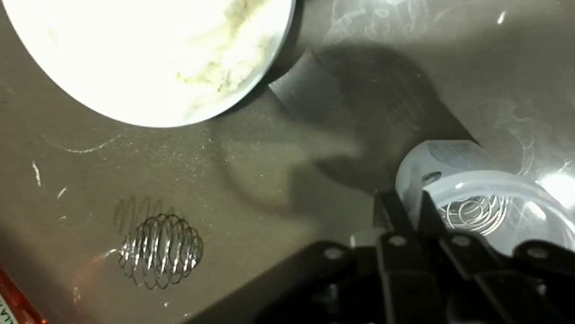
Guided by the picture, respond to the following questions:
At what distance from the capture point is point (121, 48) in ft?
0.929

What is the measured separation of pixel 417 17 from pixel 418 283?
0.794 feet

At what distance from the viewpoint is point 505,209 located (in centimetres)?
30.4

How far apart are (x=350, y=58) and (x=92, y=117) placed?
19.8 centimetres

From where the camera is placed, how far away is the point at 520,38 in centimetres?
29.2

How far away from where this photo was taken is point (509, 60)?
11.68 inches

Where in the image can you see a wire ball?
[161,251]

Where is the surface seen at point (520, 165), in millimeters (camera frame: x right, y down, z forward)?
(164, 2, 315)

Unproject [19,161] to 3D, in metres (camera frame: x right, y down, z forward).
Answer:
(-0.210, 0.000, 0.384)

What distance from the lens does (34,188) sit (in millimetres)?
389

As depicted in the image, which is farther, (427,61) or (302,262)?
(427,61)

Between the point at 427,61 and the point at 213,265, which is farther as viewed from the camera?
the point at 213,265

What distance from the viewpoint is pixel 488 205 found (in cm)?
30.7

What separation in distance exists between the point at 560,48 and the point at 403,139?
0.377 ft

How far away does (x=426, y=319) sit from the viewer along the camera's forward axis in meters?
0.086

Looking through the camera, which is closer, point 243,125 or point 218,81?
point 218,81

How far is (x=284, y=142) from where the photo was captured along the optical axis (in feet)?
1.120

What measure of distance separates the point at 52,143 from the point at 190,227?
12.3cm
